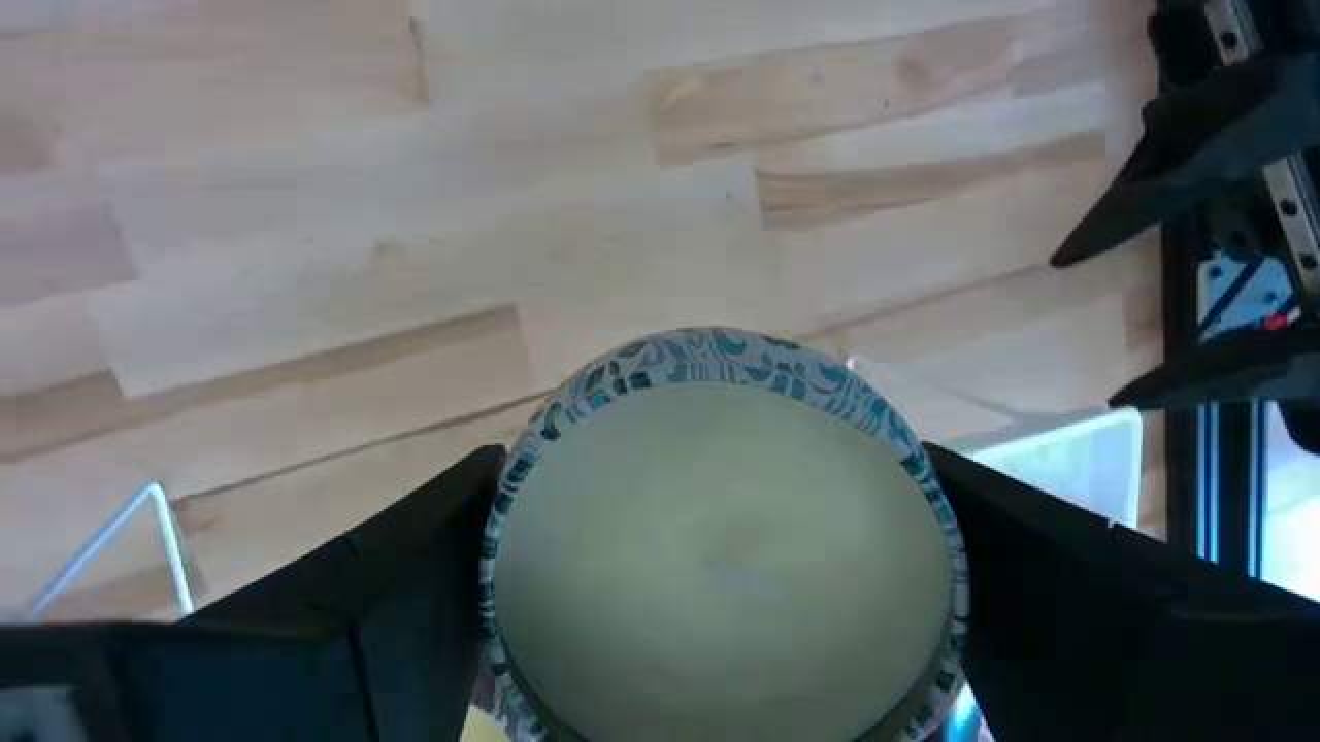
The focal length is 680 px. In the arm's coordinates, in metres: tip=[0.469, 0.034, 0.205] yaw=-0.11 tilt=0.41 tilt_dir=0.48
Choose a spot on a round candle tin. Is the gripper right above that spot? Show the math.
Round candle tin: pixel (722, 567)
Spot straight below the gripper: (720, 484)
Error right in the image ≈ -0.009 m
Error up in the image ≈ -0.004 m
Image right, in the arm's axes = (cos(yaw), sin(yaw)) = (cos(-0.11), sin(-0.11)) = (0.994, -0.110)
Image up, in the arm's axes = (-sin(yaw), cos(yaw)) = (0.110, 0.994)
Move = error right × image right + error up × image up = -0.009 × (0.994, -0.110) + (-0.004) × (0.110, 0.994) = (-0.009, -0.003) m
Goal = tip + move = (0.469, 0.034) + (-0.009, -0.003) = (0.460, 0.031) m
Length of the move = √((-0.009)² + (-0.003)²) = 0.009 m
Lined up (within 0.02 m)? 0.009 < 0.02, so yes
